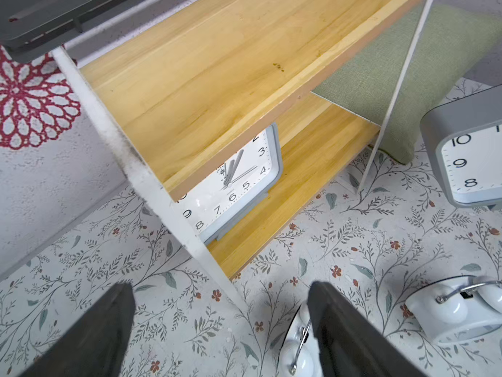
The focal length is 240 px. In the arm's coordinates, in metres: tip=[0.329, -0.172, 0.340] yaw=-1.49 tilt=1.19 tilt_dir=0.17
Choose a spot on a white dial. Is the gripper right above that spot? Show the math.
White dial: at (485, 156)
Going straight down, the gripper lands at: (274, 356)
Gap right in the picture ≈ 0.209 m
Gap up in the picture ≈ 0.114 m
Picture right, in the arm's axes = (cos(yaw), sin(yaw)) = (cos(-1.49), sin(-1.49)) = (0.081, -0.997)
Picture up, in the arm's axes = (-sin(yaw), cos(yaw)) = (0.997, 0.081)
Move = gap right · picture right + gap up · picture up = 0.209 · (0.081, -0.997) + 0.114 · (0.997, 0.081) = (0.131, -0.199) m
New position = tip + move = (0.329, -0.172) + (0.131, -0.199) = (0.460, -0.371) m
Distance to move = √(0.131² + (-0.199)²) = 0.238 m
Lined up (within 0.02 m)? 0.238 ≥ 0.02, so no
